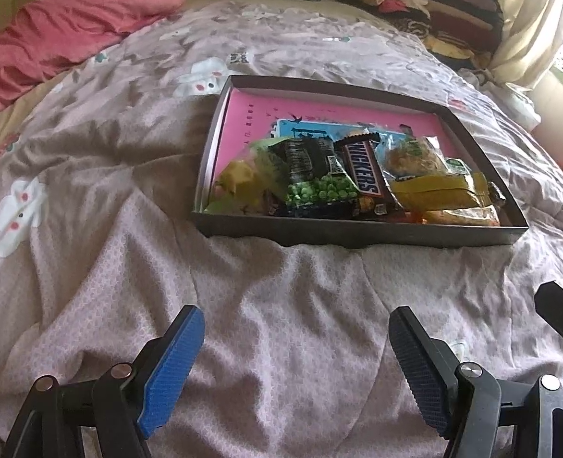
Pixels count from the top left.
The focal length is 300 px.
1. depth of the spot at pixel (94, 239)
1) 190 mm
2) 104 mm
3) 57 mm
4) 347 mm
1)
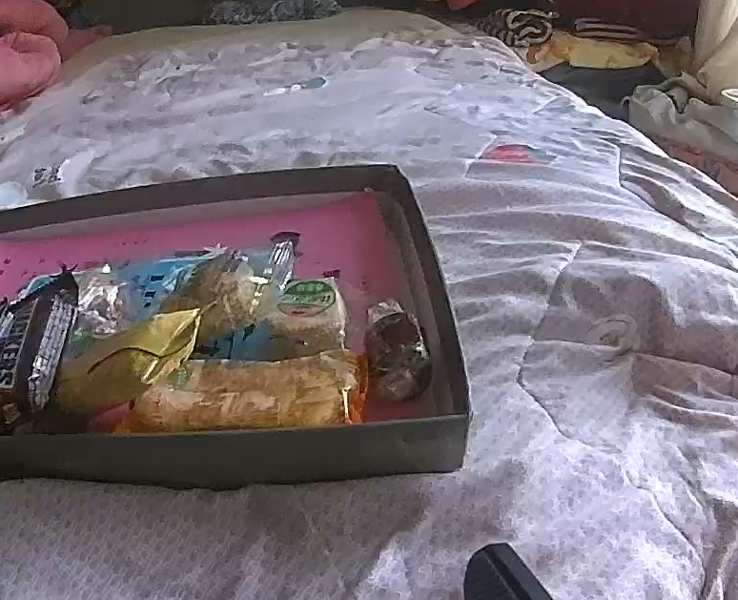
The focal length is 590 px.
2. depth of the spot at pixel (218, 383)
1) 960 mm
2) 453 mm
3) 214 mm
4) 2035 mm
3)
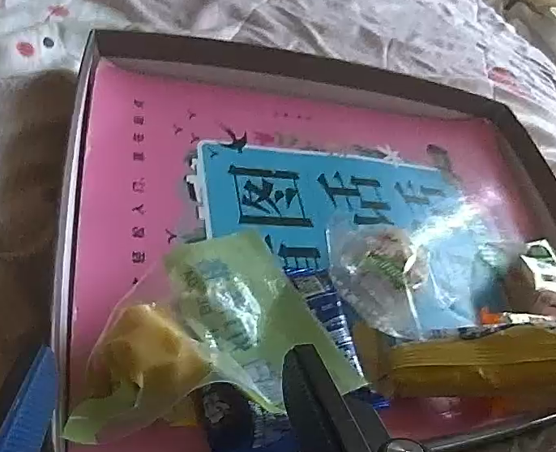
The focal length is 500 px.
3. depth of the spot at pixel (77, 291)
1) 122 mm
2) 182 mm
2)
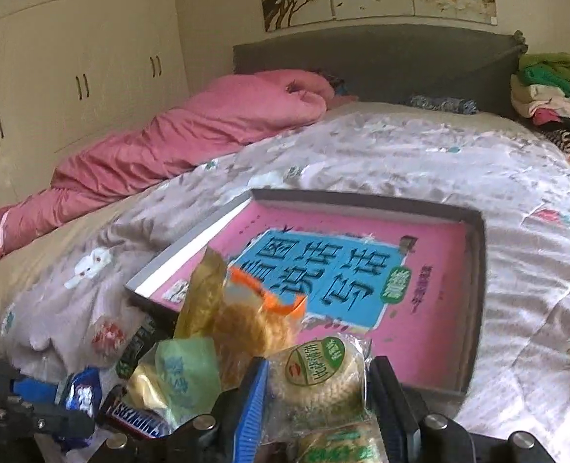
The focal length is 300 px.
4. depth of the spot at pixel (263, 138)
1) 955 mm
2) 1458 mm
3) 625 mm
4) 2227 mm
1)
